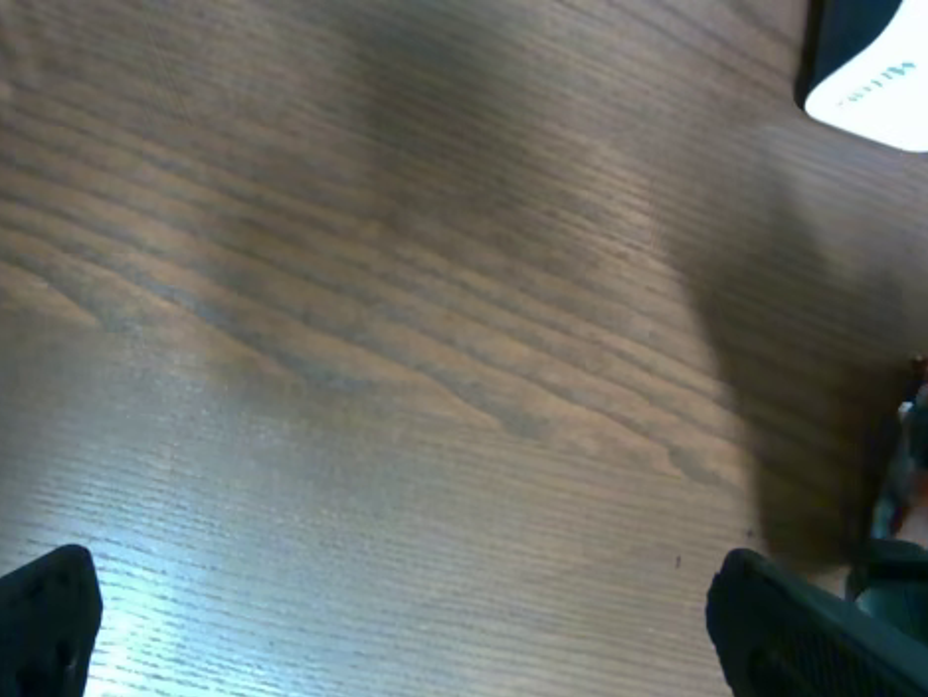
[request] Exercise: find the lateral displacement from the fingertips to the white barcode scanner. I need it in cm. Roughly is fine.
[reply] Right: 22 cm
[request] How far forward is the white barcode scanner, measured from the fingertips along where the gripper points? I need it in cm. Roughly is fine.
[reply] About 23 cm
